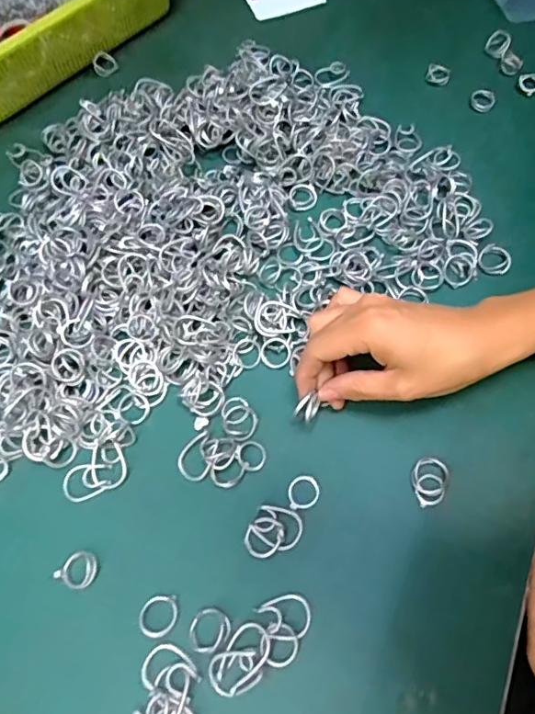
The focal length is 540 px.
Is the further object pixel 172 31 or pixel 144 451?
pixel 172 31

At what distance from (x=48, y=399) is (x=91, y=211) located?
0.482ft

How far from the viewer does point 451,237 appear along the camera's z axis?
1.263 feet

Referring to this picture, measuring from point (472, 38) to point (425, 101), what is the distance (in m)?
0.093

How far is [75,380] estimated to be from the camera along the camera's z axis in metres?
0.383

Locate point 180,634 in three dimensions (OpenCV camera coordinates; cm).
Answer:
(-4.5, 15.2, 31.7)

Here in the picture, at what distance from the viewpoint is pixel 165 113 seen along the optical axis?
0.464 m

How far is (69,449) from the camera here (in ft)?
1.214

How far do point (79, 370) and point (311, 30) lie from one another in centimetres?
40.6

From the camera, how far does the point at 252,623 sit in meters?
0.311

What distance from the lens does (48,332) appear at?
387 mm

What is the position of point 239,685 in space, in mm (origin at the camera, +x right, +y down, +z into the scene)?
(-12, 172, 300)

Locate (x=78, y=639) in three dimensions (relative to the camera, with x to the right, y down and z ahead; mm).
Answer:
(-103, 157, 330)

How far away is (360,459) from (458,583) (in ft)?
0.293

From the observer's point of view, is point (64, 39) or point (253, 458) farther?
point (64, 39)

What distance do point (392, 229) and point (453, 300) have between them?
0.074 m

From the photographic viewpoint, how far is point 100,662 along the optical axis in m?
0.321

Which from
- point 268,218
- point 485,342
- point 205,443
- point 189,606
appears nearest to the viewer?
point 485,342

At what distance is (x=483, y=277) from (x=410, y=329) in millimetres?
122

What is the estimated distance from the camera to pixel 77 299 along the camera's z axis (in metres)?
0.401

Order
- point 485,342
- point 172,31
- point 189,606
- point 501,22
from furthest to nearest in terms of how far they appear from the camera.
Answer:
point 172,31 → point 501,22 → point 189,606 → point 485,342

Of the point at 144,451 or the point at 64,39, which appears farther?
the point at 64,39

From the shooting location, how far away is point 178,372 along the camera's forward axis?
0.379 m
